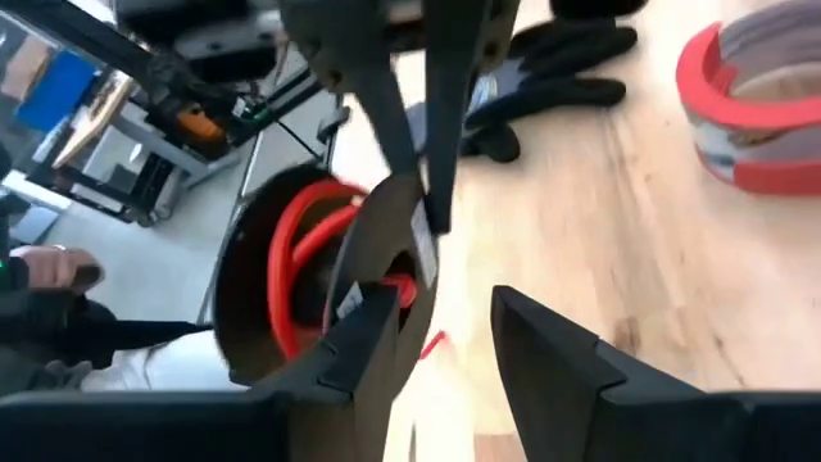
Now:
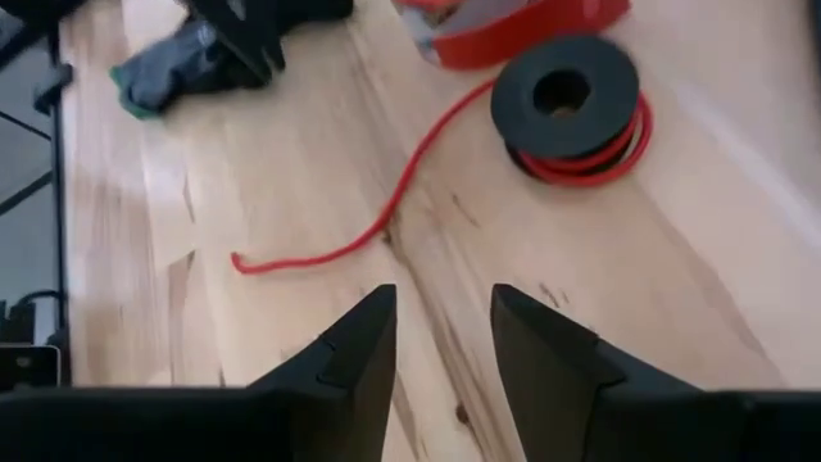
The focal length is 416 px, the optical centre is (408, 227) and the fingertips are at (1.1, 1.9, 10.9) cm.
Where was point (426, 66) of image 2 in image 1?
[707, 176]
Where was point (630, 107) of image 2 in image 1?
out of view
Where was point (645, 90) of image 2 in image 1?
out of view
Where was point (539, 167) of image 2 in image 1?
out of view
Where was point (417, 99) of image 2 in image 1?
[687, 211]
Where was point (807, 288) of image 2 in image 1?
out of view
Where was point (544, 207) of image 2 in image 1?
out of view
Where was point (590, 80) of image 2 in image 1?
out of view
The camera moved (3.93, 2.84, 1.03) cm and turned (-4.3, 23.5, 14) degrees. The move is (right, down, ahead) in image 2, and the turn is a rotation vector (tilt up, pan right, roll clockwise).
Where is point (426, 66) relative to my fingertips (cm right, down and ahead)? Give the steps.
Match in image 1: (707, 176)
Lens distortion: small
Corrected for the turn = (707, 176) rotated by (4.3, -23.5, -14) degrees = (482, 113)
Parallax in x = 482 - 426 = 56 px
Pixels from centre = 482 - 408 = 74 px
Depth = (focal length * move right - pixels from centre * move ahead) / parallax = (416 * 3.93 - 74 * 1.03) / 56 = (1634.88 - 76.22) / 56 = 1558.66 / 56 = 27.8 cm
Right of the camera = (x - centre x) * depth / focal length = (426 - 408) * 27.8 / 416 = 1.2 cm
Down from the camera = (y - centre y) * depth / focal length = (66 - 227) * 27.8 / 416 = -10.8 cm
Offset = (right, down, depth) - fingertips = (1.2, -10.8, 27.8) - (1.1, 1.9, 10.9) = (0.1, -12.7, 16.9) cm
Between the fingers? no
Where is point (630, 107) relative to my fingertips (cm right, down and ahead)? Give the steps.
Match in image 1: out of view, so can't triangulate
Depth by eye: about 18.3 cm
Right of the camera = (x - centre x) * depth / focal length = (630 - 408) * 18.3 / 416 = 9.8 cm
Down from the camera = (y - centre y) * depth / focal length = (107 - 227) * 18.3 / 416 = -5.3 cm
Offset = (right, down, depth) - fingertips = (9.8, -5.3, 18.3) - (1.1, 1.9, 10.9) = (8.7, -7.2, 7.4) cm
Between the fingers? no
